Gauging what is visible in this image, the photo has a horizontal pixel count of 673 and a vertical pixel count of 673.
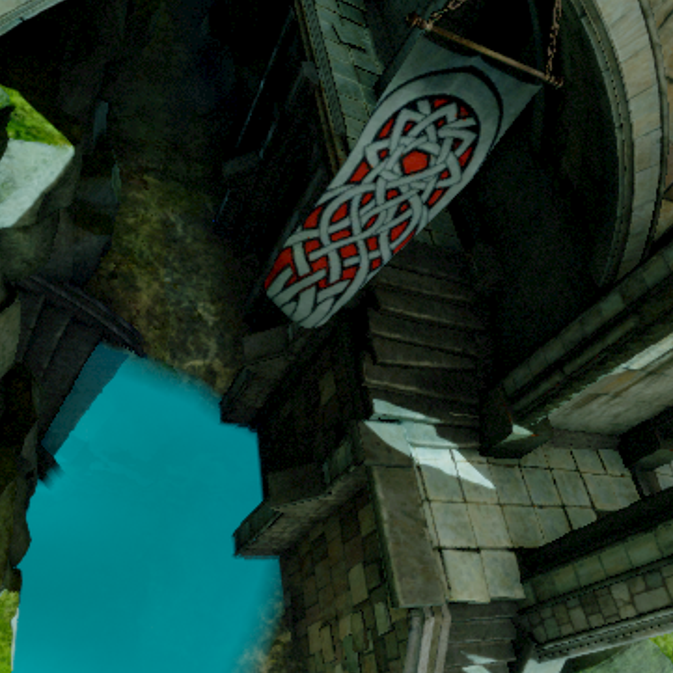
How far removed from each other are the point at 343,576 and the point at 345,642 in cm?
111

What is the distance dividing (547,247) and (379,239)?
15.2ft

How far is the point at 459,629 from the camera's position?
9286 millimetres

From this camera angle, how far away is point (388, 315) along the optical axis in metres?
11.0

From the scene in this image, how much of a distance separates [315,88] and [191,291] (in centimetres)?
595

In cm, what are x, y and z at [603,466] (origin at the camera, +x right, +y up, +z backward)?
(564, -281, -1252)

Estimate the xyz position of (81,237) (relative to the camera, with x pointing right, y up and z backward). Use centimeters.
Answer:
(-568, 213, -1340)

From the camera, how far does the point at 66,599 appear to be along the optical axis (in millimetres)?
11465

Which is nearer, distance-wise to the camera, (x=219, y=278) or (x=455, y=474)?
(x=455, y=474)

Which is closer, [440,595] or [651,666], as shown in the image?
[440,595]

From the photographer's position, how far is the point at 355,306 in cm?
1167

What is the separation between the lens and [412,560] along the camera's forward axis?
899 centimetres

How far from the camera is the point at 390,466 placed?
984 centimetres

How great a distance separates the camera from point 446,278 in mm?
11908

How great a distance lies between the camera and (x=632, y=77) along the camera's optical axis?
6.74 metres

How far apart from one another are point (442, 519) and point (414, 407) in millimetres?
2003

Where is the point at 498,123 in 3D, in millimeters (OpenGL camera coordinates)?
(1787, 2306, -6812)

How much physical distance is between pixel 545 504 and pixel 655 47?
25.4ft

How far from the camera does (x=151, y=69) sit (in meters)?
20.4

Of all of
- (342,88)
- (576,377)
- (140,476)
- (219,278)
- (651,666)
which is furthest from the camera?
(219,278)

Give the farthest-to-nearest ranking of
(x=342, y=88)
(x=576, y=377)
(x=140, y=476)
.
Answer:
(x=342, y=88) → (x=140, y=476) → (x=576, y=377)

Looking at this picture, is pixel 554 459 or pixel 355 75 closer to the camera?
pixel 554 459

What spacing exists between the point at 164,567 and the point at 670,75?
12.3 m
